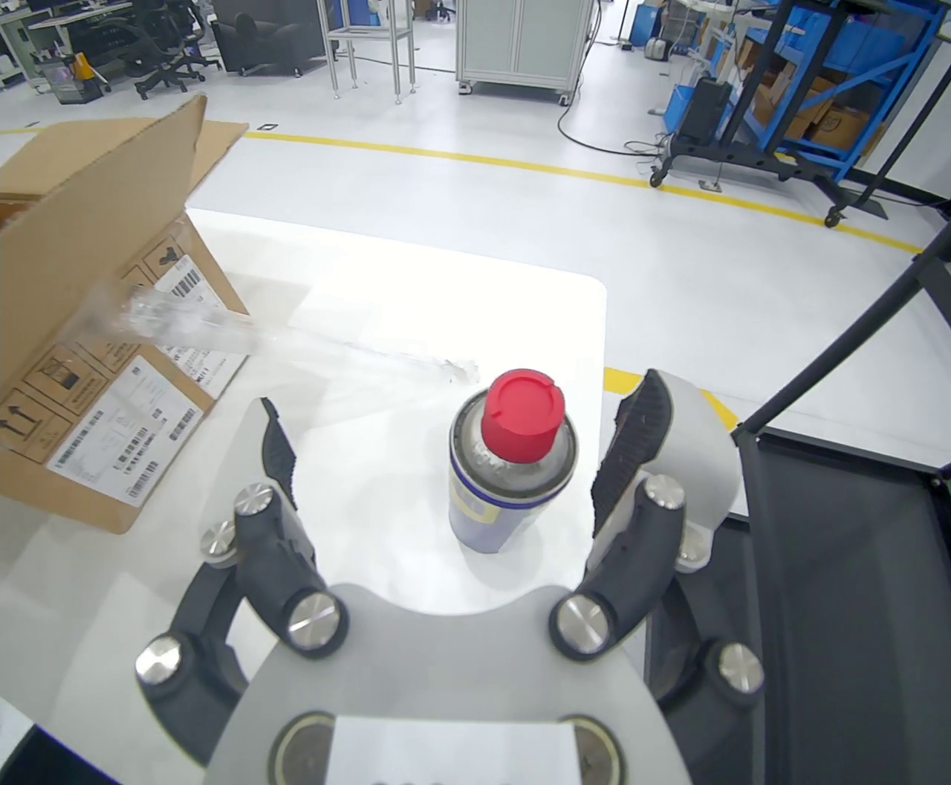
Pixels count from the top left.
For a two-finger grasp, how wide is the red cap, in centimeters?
3.2
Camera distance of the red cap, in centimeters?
14.5
